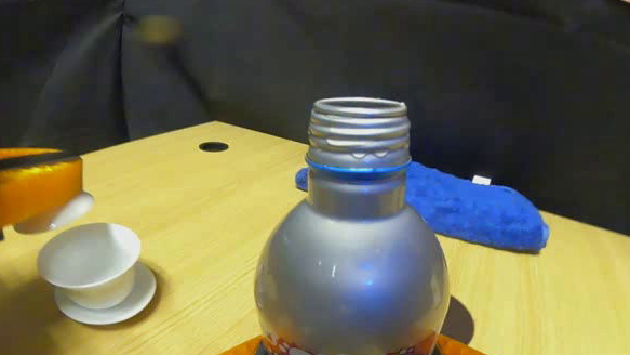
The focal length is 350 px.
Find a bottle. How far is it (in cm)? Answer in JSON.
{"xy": [351, 286], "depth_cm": 8.4}
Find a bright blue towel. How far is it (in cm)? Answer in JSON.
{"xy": [476, 213], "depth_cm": 43.2}
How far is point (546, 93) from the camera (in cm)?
40.8
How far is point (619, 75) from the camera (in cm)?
33.3
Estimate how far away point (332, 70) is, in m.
0.555
